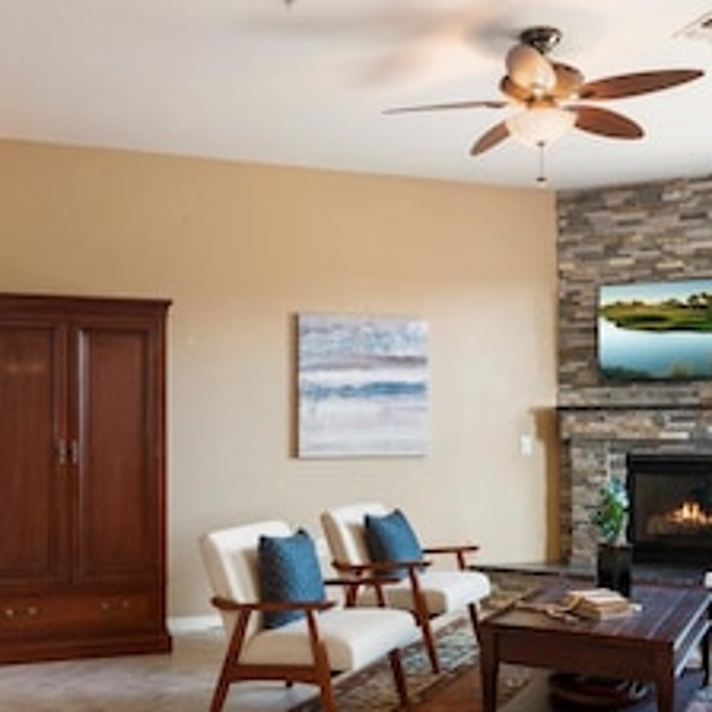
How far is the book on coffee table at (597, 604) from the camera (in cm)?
355.3
